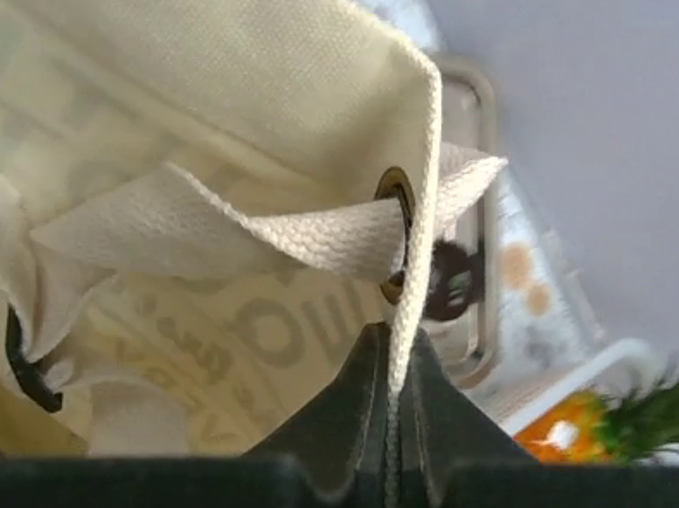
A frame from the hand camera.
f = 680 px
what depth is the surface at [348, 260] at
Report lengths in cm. It's about 13.6 centimetres away.
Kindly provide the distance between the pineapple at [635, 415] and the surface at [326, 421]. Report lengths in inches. Around 17.8 inches, point to point.
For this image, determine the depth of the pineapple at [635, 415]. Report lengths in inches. 18.7 inches.
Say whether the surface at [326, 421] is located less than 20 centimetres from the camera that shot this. yes
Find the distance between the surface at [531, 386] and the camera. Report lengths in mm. 512 millimetres.
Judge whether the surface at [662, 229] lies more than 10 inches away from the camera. yes
